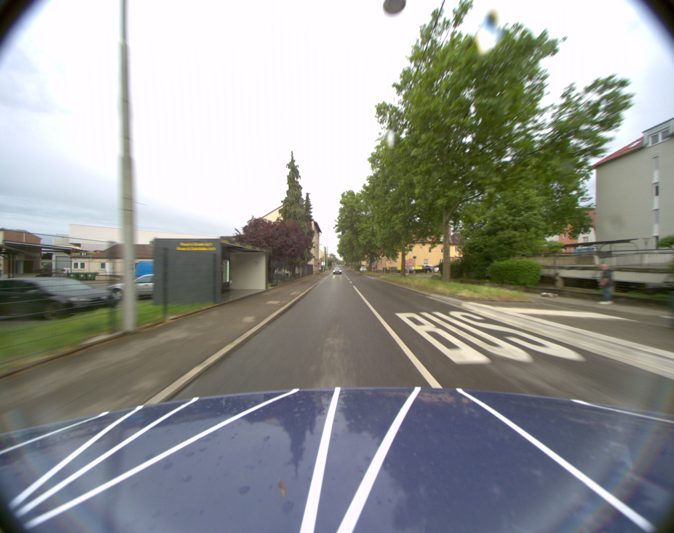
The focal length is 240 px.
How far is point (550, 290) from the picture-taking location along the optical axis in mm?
12820

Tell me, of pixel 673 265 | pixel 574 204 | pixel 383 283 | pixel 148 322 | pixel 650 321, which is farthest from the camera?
pixel 574 204

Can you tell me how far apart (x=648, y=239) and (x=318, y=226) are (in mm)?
42475

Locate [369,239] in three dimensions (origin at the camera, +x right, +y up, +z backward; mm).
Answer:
(5732, 5455, -42887)

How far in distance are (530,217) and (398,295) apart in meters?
14.6

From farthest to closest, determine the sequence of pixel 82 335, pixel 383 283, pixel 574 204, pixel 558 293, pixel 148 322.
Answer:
pixel 574 204 → pixel 383 283 → pixel 558 293 → pixel 148 322 → pixel 82 335

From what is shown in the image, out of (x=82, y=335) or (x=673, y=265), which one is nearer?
(x=82, y=335)

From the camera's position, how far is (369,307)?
957 cm

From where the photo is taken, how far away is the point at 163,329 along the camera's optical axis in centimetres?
590

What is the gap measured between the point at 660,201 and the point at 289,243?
3624cm

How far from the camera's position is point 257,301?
10899mm

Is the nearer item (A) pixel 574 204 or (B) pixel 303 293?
(B) pixel 303 293

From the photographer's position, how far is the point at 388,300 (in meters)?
11.4

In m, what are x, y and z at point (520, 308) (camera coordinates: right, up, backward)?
(6.48, -1.40, -8.43)

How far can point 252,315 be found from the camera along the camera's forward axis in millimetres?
7988

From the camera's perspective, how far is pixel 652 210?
24.0m

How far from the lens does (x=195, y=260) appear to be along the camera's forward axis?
879 cm

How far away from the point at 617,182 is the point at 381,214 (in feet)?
92.5

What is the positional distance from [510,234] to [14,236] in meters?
75.5

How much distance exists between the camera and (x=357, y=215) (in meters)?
45.8

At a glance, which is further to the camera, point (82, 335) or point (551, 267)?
point (551, 267)

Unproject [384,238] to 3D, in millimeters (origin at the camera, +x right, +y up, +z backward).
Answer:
(4602, 3062, -23672)

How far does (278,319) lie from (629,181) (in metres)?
39.9
